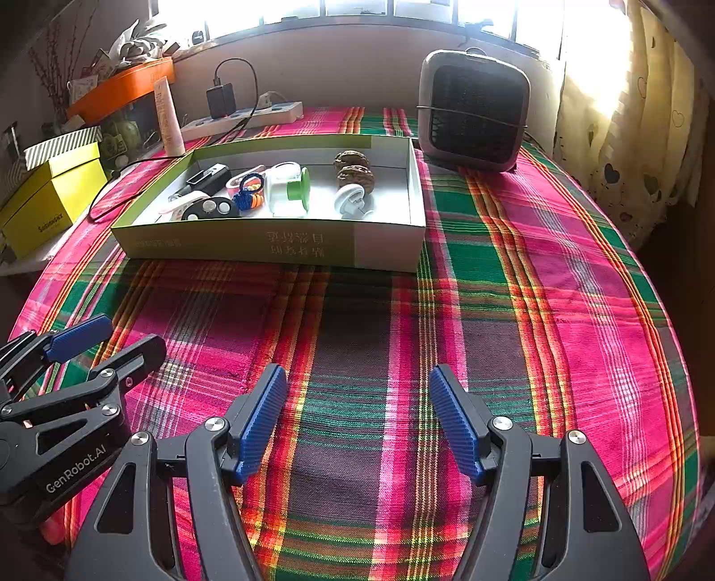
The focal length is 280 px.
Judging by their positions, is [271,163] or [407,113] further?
[407,113]

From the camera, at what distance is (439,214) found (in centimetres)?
20.6

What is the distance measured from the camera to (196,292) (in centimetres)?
15.7

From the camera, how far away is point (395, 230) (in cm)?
14.0

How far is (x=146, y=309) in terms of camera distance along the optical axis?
14.8 cm

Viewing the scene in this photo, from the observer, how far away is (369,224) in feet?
0.449

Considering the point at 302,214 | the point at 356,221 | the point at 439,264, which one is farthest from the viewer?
the point at 302,214

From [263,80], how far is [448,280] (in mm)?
605

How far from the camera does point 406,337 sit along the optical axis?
0.137 meters

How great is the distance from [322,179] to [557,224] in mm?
230

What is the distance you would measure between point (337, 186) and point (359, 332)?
0.474 feet

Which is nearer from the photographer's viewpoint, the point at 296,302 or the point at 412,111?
the point at 296,302

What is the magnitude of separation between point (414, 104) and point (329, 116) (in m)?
0.206

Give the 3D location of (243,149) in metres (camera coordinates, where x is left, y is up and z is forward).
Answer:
(0.118, 0.158, 0.241)

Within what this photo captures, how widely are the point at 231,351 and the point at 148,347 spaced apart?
0.158ft

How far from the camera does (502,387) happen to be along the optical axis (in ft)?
0.385

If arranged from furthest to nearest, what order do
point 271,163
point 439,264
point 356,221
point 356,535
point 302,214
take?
point 271,163
point 302,214
point 439,264
point 356,221
point 356,535

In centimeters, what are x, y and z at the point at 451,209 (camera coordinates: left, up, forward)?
(-7.9, 7.5, 21.0)

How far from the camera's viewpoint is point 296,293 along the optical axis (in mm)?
155

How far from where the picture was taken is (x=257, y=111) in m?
0.378

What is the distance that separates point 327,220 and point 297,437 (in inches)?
4.12

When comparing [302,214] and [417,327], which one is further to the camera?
[302,214]

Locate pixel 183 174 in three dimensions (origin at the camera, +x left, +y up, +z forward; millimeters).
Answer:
(187, 136, 233)
